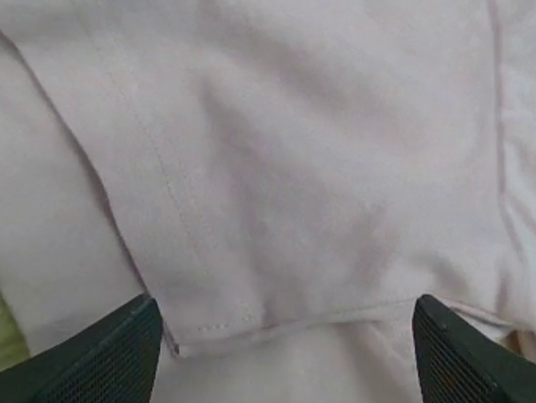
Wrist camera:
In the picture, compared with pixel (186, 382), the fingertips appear higher.
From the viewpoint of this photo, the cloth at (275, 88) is 21 cm away.
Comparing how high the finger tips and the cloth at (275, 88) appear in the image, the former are lower.
